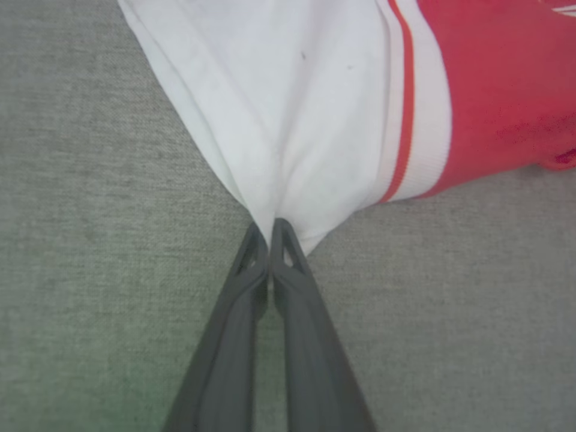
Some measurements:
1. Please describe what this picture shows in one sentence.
The picture shows a dark gripper at the tip of a piece of white and red fabric that lies on a grey, textured surface.
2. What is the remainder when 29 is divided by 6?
The remainder is 5.
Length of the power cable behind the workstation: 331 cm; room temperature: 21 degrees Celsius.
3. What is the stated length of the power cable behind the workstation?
The stated length of the power cable is 331 cm.
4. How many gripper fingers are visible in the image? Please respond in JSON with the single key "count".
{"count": 2}
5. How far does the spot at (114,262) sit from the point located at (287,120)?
7.5 centimetres
